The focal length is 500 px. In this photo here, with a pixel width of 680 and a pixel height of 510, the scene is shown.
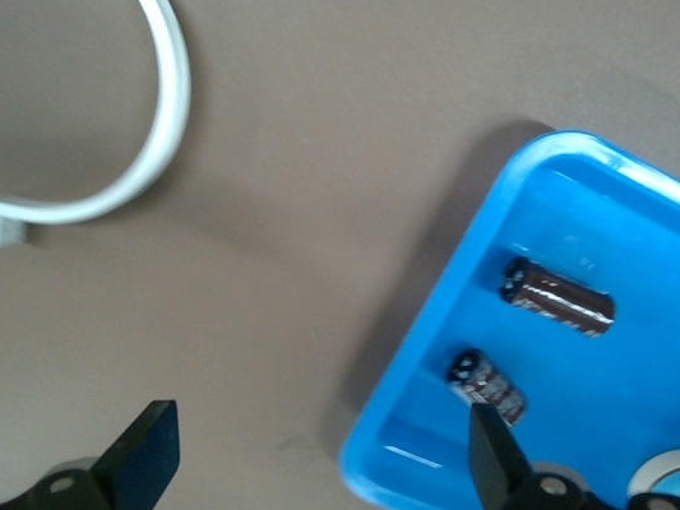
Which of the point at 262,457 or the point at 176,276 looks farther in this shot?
the point at 262,457

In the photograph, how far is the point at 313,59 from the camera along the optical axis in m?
0.265

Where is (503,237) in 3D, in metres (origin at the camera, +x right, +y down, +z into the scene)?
(0.099, -0.010, 0.295)

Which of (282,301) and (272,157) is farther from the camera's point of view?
(282,301)

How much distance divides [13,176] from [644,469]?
1.500ft

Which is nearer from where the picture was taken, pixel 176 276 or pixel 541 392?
pixel 176 276

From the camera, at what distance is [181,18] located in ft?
0.847

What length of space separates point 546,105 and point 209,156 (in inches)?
7.60

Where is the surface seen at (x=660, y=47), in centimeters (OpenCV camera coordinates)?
(17.6, -11.4, 26.1)

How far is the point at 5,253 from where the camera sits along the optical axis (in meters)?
0.304

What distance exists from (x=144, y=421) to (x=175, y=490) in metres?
0.270

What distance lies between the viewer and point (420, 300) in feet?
1.030

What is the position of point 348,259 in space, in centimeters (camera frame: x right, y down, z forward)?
(0.6, 0.3, 30.5)

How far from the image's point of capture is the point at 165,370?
0.331m

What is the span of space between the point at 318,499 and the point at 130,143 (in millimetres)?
279

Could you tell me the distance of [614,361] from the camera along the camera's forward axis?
324 mm

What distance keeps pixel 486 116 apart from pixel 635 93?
0.280 feet

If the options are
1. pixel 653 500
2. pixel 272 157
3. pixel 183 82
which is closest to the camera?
pixel 653 500

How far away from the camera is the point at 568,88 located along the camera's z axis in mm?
269

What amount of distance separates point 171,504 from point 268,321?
169mm

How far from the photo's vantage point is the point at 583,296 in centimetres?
28.1

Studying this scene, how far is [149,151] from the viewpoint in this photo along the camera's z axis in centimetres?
26.1

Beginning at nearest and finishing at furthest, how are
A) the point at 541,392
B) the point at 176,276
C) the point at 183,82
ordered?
the point at 183,82 < the point at 176,276 < the point at 541,392
